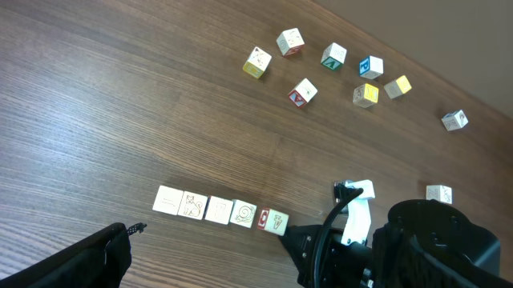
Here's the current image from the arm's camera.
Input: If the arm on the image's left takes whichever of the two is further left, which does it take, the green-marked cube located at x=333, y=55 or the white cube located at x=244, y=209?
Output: the white cube
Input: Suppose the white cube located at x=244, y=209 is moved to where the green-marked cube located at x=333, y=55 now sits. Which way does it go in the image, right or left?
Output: right
